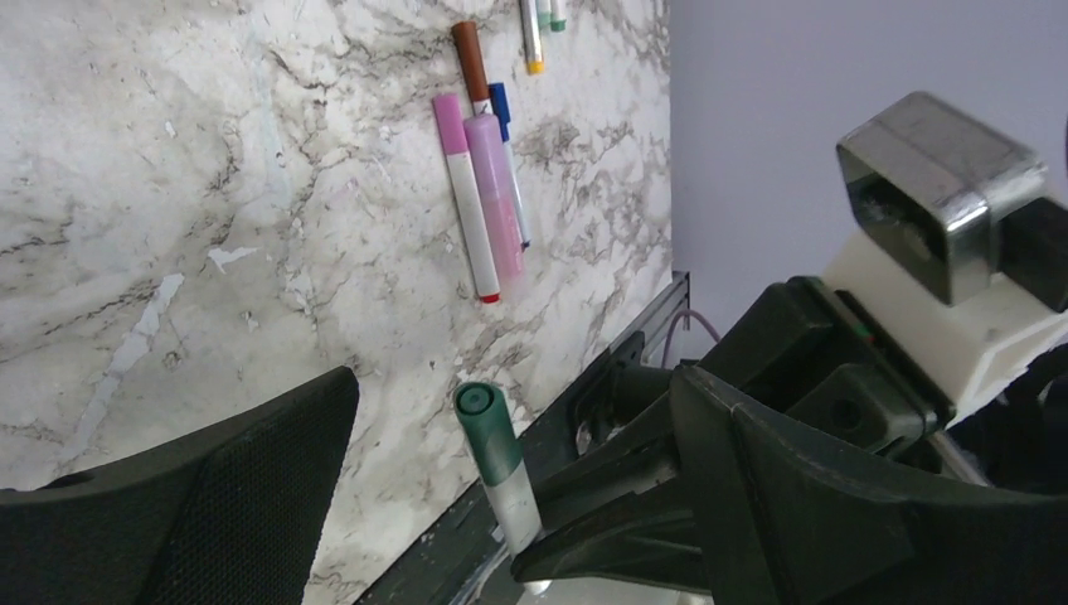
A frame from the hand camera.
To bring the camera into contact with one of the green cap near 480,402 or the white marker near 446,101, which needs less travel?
The green cap.
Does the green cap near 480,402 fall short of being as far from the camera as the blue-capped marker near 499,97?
Yes.
